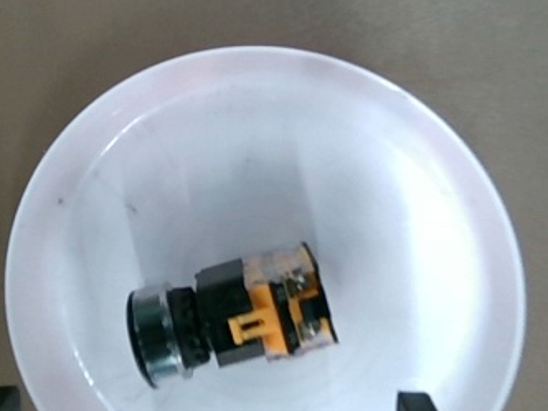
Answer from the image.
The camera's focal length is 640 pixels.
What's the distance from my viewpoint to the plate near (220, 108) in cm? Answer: Looks like 23.0cm.
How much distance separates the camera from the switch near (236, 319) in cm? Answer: Approximately 21.3cm.
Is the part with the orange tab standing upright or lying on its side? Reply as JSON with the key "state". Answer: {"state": "lying on its side"}
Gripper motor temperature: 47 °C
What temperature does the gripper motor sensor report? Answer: 47 °C
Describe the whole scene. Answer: A round, pale plate sits on a plain brownish surface. On it lies what looks like a push-button switch, with a dark body, orange parts and a shiny ring near one end. Dark tips, probably the gripper's fingers, show at the bottom edge of the photo.
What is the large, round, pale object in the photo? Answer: A plate or shallow dish
